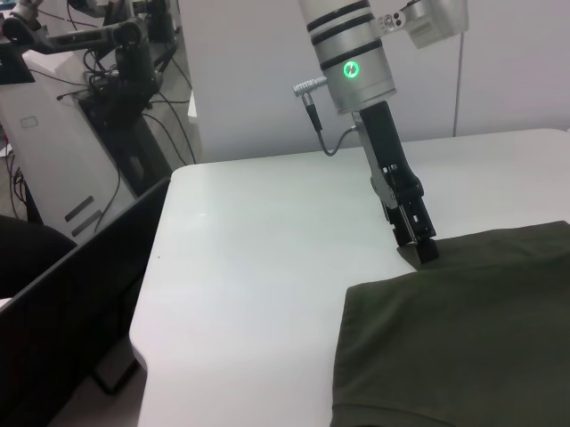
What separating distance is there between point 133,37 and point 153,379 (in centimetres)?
115.4

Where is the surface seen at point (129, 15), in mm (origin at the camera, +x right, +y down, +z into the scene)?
(-467, -582, 1586)

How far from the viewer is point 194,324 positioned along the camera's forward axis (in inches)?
18.96

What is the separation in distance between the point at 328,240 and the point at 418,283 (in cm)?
12.4

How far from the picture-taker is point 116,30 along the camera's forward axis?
136.7 cm

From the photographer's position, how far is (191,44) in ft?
2.480

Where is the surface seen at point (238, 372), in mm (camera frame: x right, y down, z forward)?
(-41, 124, 426)

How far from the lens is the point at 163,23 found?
1.956m

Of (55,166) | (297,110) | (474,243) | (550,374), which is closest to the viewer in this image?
(550,374)

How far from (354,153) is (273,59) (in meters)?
0.179

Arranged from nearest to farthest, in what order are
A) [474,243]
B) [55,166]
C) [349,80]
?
[349,80] < [474,243] < [55,166]

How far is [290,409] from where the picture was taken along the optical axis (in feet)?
1.278

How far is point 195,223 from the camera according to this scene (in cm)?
64.6

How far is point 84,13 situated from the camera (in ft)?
5.401

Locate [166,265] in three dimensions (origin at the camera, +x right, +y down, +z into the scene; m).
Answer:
(-0.130, 0.053, 0.569)

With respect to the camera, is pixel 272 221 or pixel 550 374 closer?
pixel 550 374

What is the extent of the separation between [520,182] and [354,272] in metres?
0.280

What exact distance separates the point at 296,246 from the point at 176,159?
4.775 feet

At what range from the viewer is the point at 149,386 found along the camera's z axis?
0.422 meters

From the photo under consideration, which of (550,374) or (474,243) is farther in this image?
(474,243)

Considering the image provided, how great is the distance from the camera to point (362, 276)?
52.5cm

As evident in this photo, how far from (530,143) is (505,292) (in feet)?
1.240

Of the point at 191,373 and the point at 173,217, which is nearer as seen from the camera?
the point at 191,373
